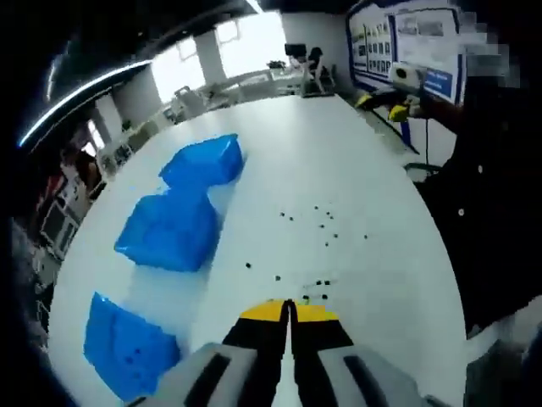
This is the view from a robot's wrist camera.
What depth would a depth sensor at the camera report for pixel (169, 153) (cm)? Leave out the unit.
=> 51.2
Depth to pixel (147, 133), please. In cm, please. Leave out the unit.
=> 269.8
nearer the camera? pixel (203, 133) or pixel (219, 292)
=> pixel (219, 292)
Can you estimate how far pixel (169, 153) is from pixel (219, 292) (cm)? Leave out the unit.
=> 56.3
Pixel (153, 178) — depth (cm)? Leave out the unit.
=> 41.6
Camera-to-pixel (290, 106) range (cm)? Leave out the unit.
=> 61.9
